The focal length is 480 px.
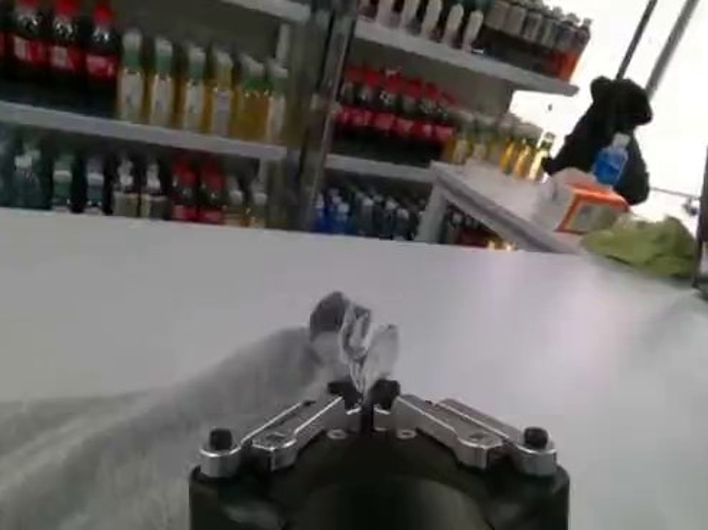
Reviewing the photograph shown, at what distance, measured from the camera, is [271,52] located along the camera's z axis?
1.54 metres

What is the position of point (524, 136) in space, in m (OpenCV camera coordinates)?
(0.580, -0.441, 1.654)

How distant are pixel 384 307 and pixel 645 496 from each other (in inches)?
10.36

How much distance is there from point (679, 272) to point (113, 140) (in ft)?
4.72

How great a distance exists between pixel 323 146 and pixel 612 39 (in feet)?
6.00

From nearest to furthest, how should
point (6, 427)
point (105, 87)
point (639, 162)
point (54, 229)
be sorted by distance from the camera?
point (6, 427)
point (54, 229)
point (105, 87)
point (639, 162)

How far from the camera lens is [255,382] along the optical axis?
0.988ft

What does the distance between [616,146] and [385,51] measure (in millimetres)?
832

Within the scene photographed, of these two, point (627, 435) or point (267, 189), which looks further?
point (267, 189)

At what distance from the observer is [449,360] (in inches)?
17.26

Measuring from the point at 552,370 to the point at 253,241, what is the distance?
0.35 metres

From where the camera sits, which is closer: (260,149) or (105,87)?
(105,87)

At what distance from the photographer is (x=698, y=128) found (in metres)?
2.81

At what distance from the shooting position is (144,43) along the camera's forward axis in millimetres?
1145

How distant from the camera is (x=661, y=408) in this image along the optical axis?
18.22 inches

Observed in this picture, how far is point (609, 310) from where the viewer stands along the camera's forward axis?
2.177 ft

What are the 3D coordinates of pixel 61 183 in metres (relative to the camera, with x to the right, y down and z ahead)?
(-0.725, -0.201, 1.143)

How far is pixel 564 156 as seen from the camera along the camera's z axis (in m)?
1.43

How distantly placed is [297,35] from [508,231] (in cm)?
96.1

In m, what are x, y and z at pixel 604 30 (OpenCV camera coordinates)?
(1.159, -1.084, 2.250)

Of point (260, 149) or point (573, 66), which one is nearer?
point (260, 149)

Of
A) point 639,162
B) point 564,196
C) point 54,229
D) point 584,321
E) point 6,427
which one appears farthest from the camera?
point 639,162

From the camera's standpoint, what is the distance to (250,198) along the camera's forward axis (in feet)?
4.53
